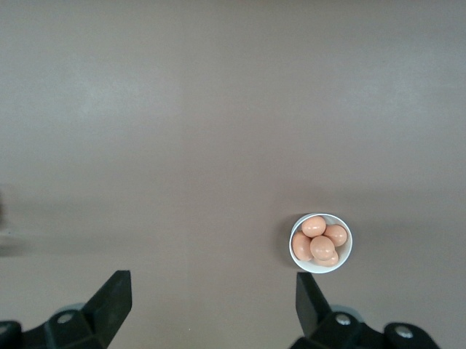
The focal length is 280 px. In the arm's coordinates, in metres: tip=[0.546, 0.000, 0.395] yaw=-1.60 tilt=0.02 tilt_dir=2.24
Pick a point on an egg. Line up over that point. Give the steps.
Egg: pixel (301, 241)
Spot straight below the gripper: (230, 180)
Offset right in the picture ≈ 0.132 m
Offset up in the picture ≈ -0.112 m
Picture right, in the arm's axes = (cos(yaw), sin(yaw)) = (cos(-1.60), sin(-1.60)) = (-0.029, -1.000)
Picture up, in the arm's axes = (-sin(yaw), cos(yaw)) = (1.000, -0.029)
Move = offset right * picture right + offset up * picture up = 0.132 * (-0.029, -1.000) + (-0.112) * (1.000, -0.029) = (-0.116, -0.129) m
New position = tip + move = (0.546, 0.000) + (-0.116, -0.129) = (0.430, -0.129) m
Length of the move = sqrt((-0.116)^2 + (-0.129)^2) = 0.173 m
Lined up before the move (within 0.02 m)? 0.173 >= 0.02, so no
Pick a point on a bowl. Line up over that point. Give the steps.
Bowl: pixel (344, 250)
Spot straight below the gripper: (230, 180)
Offset right in the picture ≈ 0.214 m
Offset up in the picture ≈ -0.132 m
Picture right, in the arm's axes = (cos(yaw), sin(yaw)) = (cos(-1.60), sin(-1.60)) = (-0.029, -1.000)
Picture up, in the arm's axes = (-sin(yaw), cos(yaw)) = (1.000, -0.029)
Move = offset right * picture right + offset up * picture up = 0.214 * (-0.029, -1.000) + (-0.132) * (1.000, -0.029) = (-0.138, -0.210) m
New position = tip + move = (0.546, 0.000) + (-0.138, -0.210) = (0.408, -0.210) m
Length of the move = sqrt((-0.138)^2 + (-0.210)^2) = 0.251 m
Lined up before the move (within 0.02 m)? 0.251 >= 0.02, so no
